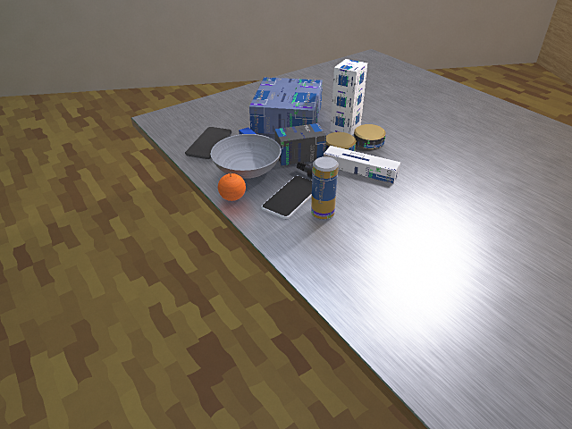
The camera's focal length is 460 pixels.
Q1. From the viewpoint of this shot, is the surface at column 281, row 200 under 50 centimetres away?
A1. no

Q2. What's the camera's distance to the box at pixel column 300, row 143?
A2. About 116 centimetres.

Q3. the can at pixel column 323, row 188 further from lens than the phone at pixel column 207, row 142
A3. no

